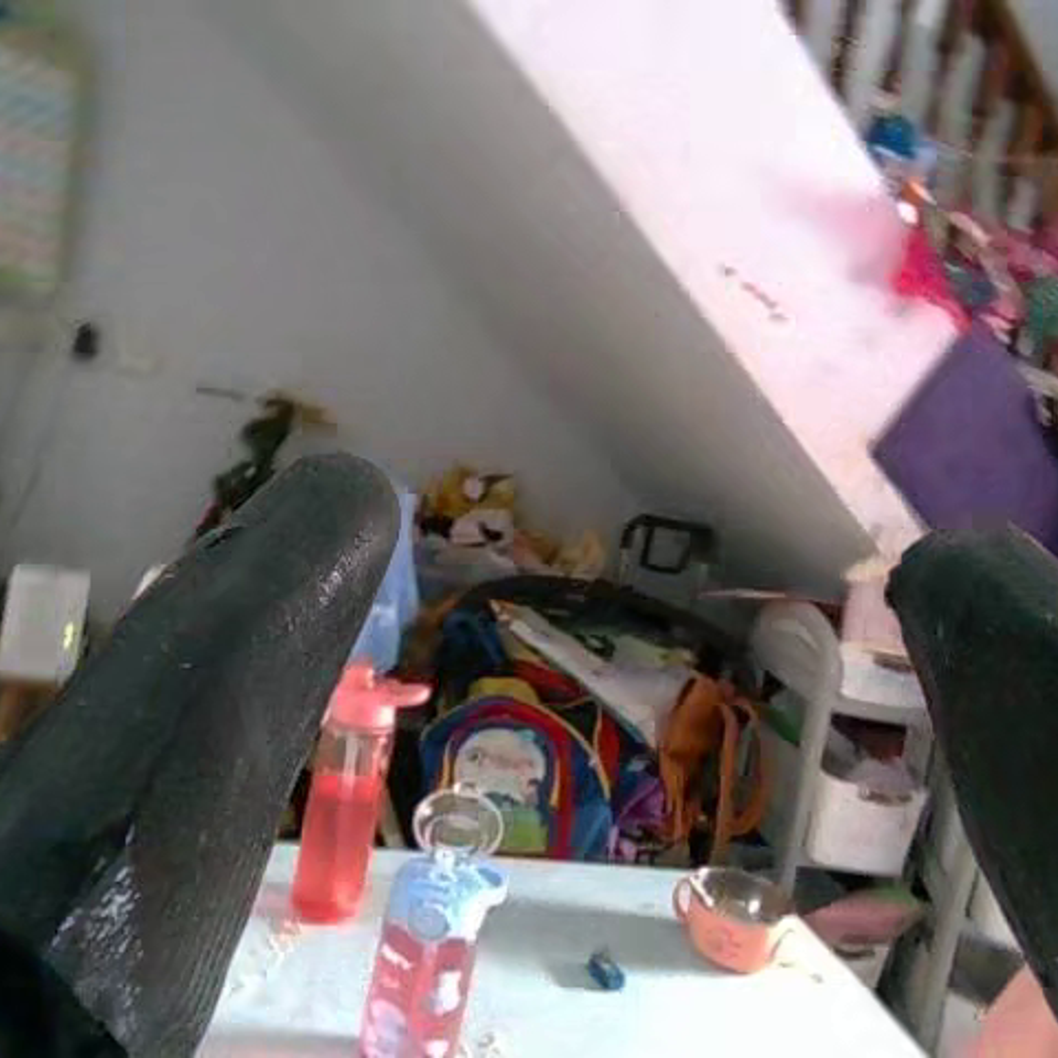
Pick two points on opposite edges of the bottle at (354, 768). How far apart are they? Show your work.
Actual span ≈ 25.8 cm
Edges: (304, 920), (385, 679)
Span in pixels = √((385 - 304)² + (920 - 679)²) = 254 px
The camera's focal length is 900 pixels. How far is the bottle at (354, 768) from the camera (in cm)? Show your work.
Depth = focal length · actual span / span in pixels = 900 · 25.8 / 254 = 91.4 cm
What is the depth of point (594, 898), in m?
1.067
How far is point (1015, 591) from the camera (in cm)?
8.2
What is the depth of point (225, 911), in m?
0.071
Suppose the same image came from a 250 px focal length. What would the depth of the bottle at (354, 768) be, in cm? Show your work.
Depth = focal length · actual span / span in pixels = 250 · 25.8 / 254 = 25.4 cm
